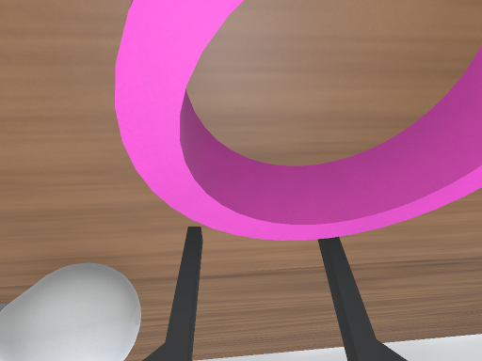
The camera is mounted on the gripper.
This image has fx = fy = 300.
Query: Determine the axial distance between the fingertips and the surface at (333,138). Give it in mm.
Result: 8 millimetres
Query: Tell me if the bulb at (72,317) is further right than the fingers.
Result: No
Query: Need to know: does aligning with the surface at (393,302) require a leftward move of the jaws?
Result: No
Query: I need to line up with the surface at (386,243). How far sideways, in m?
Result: Right by 0.077 metres
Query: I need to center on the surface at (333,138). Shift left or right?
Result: Right
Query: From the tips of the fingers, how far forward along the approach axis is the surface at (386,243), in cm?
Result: 2.7 centimetres
